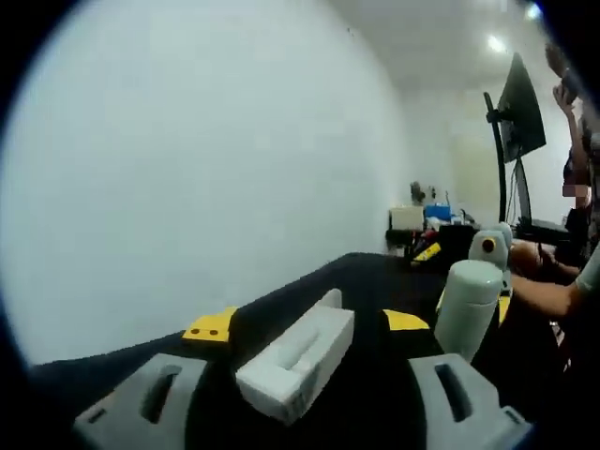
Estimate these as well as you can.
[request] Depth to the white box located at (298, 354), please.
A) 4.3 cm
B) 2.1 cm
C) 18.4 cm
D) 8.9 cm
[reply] C) 18.4 cm
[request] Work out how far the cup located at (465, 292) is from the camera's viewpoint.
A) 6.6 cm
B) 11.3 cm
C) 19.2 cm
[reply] B) 11.3 cm
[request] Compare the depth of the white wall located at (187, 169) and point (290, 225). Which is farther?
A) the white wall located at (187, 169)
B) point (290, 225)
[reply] B) point (290, 225)
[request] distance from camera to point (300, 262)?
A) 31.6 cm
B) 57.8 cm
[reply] B) 57.8 cm
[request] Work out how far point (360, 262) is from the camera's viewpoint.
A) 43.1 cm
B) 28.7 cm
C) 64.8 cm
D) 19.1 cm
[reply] C) 64.8 cm
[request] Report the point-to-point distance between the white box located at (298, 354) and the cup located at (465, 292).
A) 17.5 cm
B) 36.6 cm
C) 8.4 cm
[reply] A) 17.5 cm
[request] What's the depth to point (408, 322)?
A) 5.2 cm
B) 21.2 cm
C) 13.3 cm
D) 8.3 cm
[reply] D) 8.3 cm
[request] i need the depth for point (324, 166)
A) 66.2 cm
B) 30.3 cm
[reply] A) 66.2 cm
